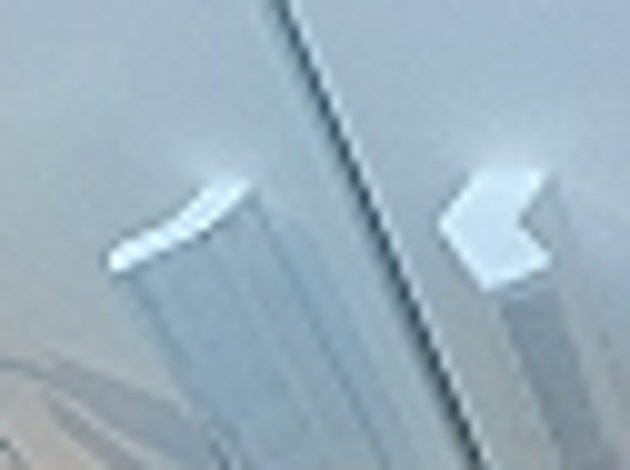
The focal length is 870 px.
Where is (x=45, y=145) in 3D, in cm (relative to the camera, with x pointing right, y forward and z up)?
(-7.4, 23.3, 2.5)

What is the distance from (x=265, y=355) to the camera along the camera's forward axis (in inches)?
7.88

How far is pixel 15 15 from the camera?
20.8 cm

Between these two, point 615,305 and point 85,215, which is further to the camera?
point 85,215

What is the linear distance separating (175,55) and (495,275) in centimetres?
8.7

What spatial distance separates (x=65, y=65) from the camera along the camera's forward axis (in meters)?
0.208

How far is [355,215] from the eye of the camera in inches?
7.10

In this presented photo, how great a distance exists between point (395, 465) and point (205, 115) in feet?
0.330

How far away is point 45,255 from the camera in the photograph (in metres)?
0.271

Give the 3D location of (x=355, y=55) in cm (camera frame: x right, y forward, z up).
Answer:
(0.7, 15.7, 3.2)

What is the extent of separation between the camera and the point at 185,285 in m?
0.189

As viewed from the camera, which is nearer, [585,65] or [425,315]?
[585,65]

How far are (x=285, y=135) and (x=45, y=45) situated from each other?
0.230ft

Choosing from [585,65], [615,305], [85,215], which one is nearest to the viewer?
[585,65]

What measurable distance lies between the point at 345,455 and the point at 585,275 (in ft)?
0.282

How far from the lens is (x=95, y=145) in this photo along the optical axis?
8.65 inches

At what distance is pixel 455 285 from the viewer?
0.176m

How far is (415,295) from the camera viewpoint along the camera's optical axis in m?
0.184

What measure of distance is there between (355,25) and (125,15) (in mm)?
58

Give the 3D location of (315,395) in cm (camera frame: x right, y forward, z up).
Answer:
(0.0, 20.8, -3.8)

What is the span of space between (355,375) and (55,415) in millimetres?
190

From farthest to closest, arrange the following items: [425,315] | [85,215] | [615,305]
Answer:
[85,215] → [425,315] → [615,305]
